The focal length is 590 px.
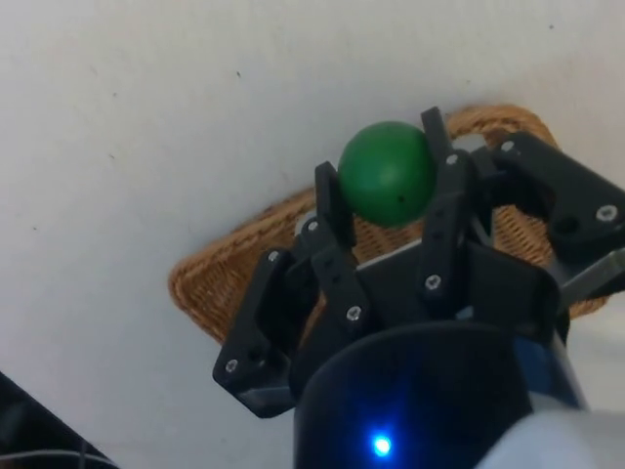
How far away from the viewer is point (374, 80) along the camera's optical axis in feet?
1.335

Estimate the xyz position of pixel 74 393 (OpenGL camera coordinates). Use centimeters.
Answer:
(-26.3, -16.2, -65.7)

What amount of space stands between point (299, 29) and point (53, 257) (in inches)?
12.10

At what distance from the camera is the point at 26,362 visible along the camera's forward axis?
0.632 meters

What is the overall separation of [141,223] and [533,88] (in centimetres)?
32.2

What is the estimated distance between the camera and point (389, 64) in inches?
15.71

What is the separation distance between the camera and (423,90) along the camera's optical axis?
0.407m

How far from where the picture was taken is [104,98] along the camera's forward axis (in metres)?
0.436

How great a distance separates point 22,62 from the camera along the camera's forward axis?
1.396ft

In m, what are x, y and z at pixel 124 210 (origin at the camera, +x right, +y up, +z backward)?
(-0.158, 0.029, -0.496)

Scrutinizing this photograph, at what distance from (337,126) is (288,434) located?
0.379 metres

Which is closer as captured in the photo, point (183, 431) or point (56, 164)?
point (56, 164)

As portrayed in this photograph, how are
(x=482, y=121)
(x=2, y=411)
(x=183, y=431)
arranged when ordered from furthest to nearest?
1. (x=2, y=411)
2. (x=183, y=431)
3. (x=482, y=121)

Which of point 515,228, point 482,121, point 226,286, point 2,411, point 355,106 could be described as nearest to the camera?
point 482,121

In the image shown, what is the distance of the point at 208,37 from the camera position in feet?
1.315

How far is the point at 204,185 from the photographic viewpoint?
18.62 inches

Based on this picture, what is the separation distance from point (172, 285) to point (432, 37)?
256mm

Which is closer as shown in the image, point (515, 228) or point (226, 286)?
point (515, 228)

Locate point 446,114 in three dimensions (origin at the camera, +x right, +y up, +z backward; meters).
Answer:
(0.092, 0.091, -0.415)

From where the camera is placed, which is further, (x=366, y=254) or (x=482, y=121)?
(x=366, y=254)

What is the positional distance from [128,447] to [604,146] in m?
0.602

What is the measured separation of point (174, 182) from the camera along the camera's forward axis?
1.557 feet
